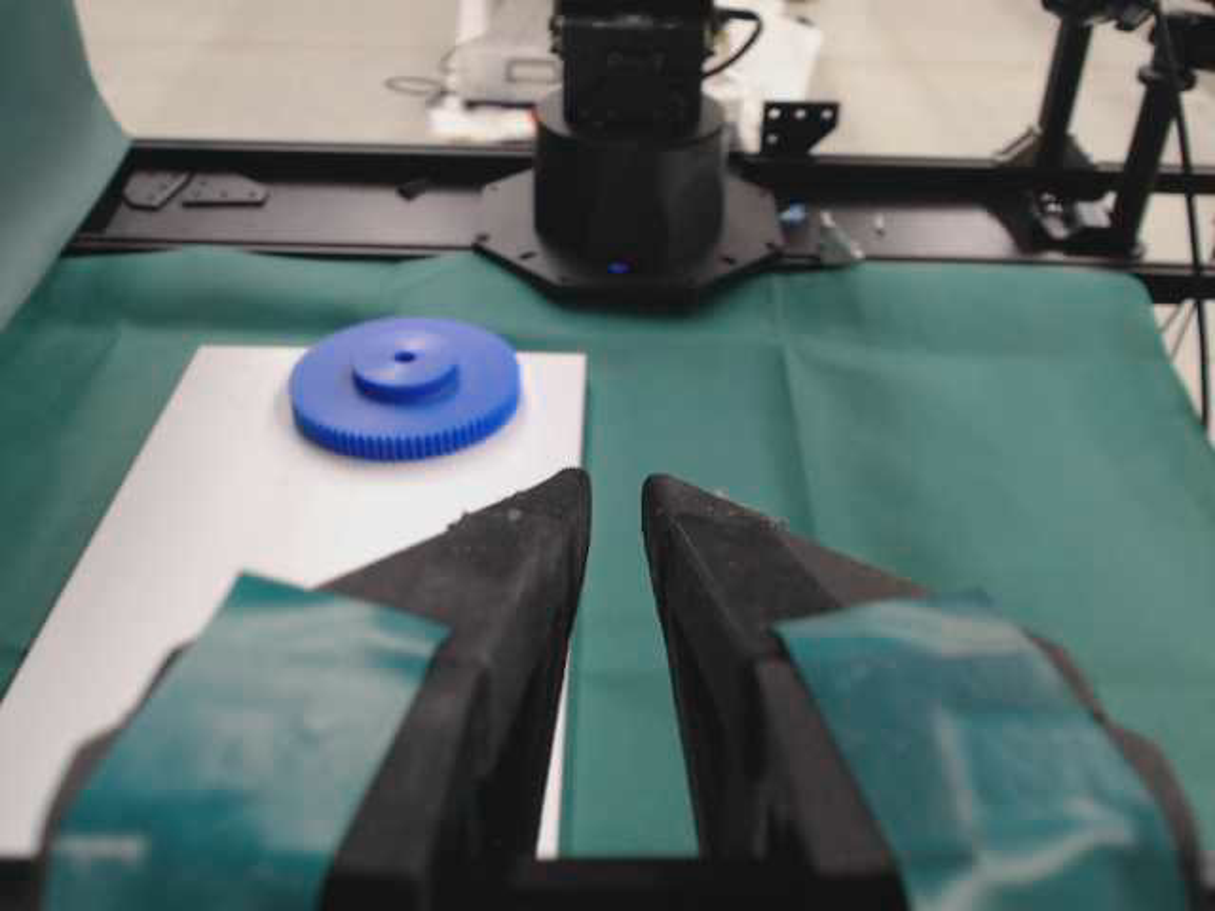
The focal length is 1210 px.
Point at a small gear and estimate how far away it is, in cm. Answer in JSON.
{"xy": [393, 390], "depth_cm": 56.2}
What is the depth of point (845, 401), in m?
0.601
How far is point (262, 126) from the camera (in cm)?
201.4
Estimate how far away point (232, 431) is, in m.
0.575
